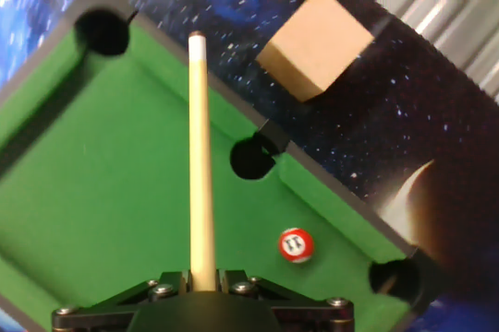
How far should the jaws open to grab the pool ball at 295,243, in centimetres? ~2.5 centimetres
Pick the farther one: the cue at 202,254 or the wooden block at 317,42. the wooden block
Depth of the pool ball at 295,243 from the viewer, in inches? ~11.8 inches
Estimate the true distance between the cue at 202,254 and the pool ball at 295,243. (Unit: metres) ~0.152 metres
